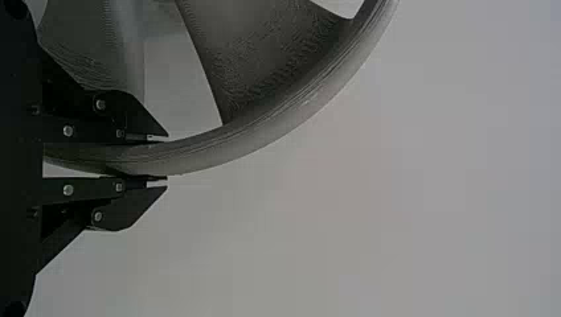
Roughly how far is the surface at [541, 202] from the surface at [416, 161] in the actual scene? A rough figure will do. Reply in plain English.

~10 cm

What's the extra depth of the surface at [541, 202] beyond the surface at [217, 141]? A rough figure will do. Reply in plain English.

By about 10 cm.

Of the two, the surface at [35, 56] and the surface at [78, 45], which one is farther back? Reply in plain English.

The surface at [78, 45] is further.

Let me know the depth of the surface at [221, 178]. A rough figure will do. Reply in plain English.

Somewhere near 23 cm.

